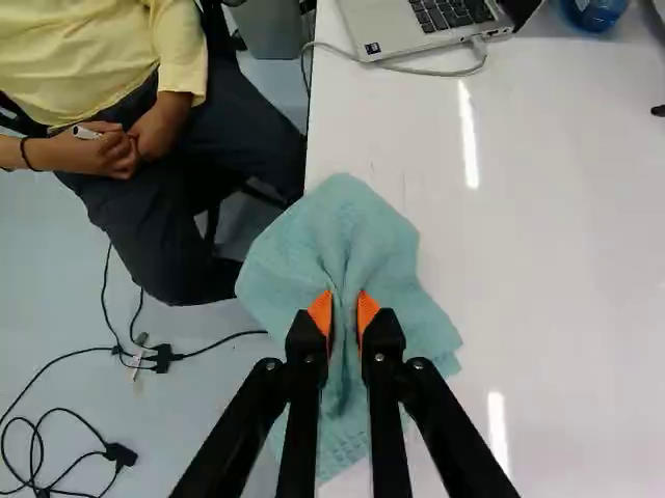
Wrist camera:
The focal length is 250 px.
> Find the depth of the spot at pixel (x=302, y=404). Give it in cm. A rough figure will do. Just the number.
10
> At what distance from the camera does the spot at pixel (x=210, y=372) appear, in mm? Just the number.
984
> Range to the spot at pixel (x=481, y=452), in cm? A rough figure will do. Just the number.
9
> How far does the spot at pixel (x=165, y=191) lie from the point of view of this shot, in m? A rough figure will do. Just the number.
0.53
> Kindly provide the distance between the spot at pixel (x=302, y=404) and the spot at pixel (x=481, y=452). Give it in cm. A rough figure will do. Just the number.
7
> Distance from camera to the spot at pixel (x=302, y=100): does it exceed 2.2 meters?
No
